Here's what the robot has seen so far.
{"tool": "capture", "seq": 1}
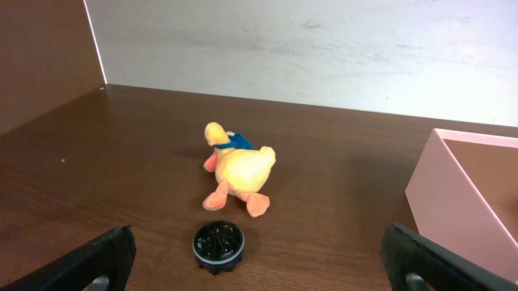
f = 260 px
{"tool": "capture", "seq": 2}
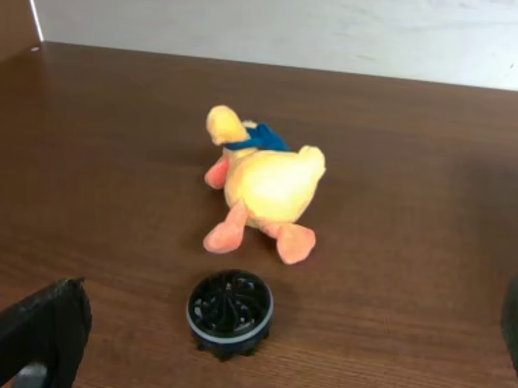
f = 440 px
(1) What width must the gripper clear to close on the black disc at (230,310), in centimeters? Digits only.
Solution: 5.0
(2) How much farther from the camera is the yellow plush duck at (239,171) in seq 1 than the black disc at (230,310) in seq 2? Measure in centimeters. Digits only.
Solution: 6.2
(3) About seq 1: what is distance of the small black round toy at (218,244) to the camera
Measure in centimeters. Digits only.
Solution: 25.8
